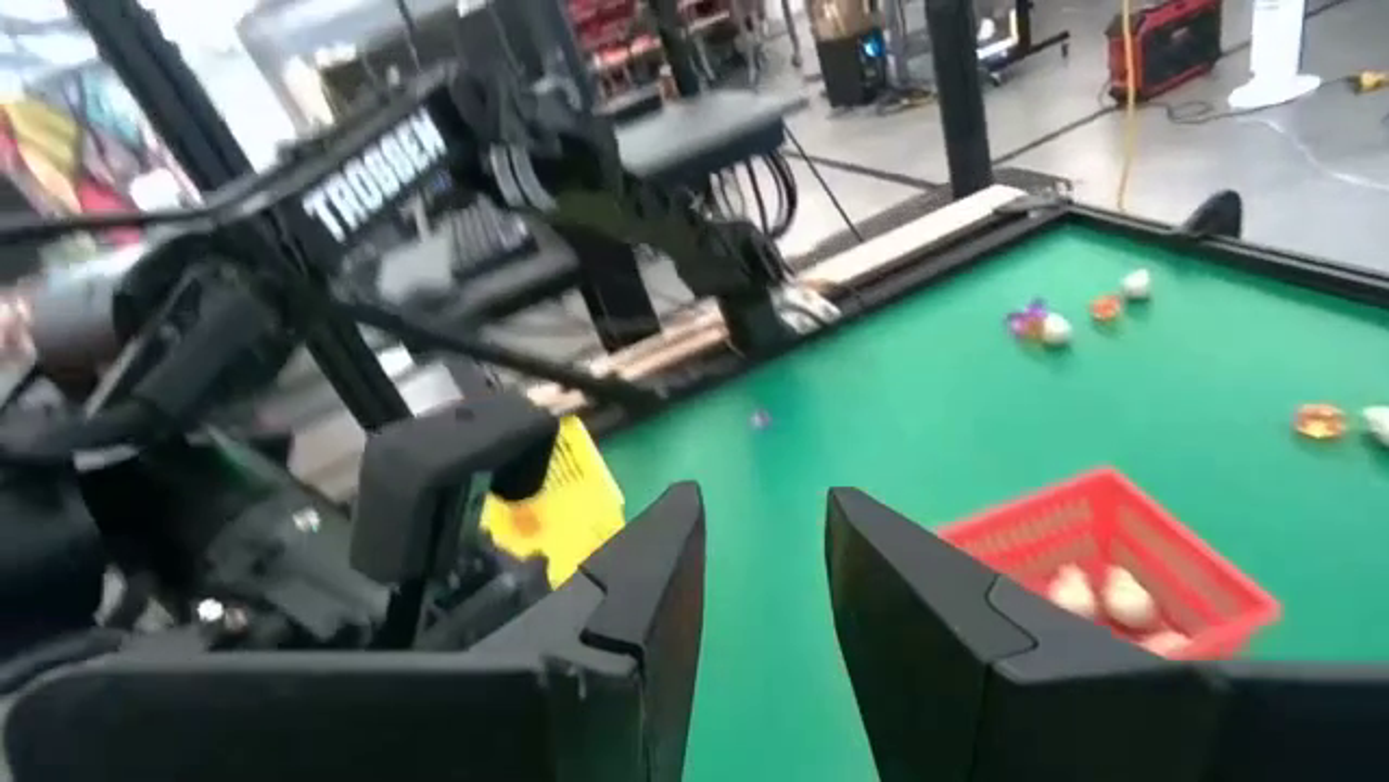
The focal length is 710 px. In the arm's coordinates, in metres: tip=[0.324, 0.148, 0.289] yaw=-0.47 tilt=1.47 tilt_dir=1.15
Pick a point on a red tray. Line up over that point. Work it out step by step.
Red tray: at (1133, 561)
Spot straight below the gripper: below the picture
Gap right in the picture ≈ 0.132 m
Gap up in the picture ≈ 0.203 m
Picture right, in the arm's axes = (cos(yaw), sin(yaw)) = (cos(-0.47), sin(-0.47)) = (0.892, -0.453)
Picture up, in the arm's axes = (-sin(yaw), cos(yaw)) = (0.453, 0.892)
Move = gap right · picture right + gap up · picture up = 0.132 · (0.892, -0.453) + 0.203 · (0.453, 0.892) = (0.210, 0.121) m
New position = tip + move = (0.324, 0.148) + (0.210, 0.121) = (0.534, 0.269) m
Length of the move = √(0.210² + 0.121²) = 0.242 m
Lined up to begin with (within 0.02 m)? 0.242 ≥ 0.02, so no
